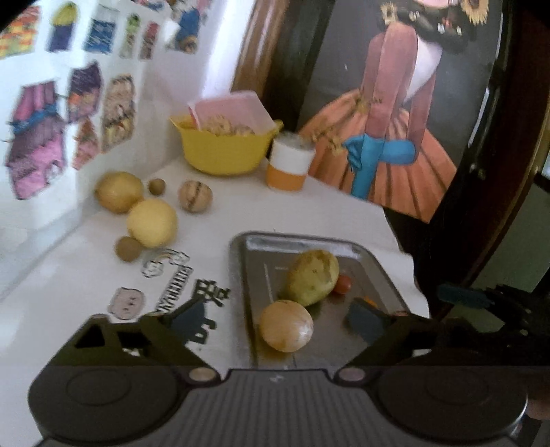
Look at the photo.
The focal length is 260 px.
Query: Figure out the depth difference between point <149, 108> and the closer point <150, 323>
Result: 25.4 centimeters.
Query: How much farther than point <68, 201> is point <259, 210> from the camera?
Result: 19.2 centimeters.
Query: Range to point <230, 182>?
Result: 46.3 centimeters.
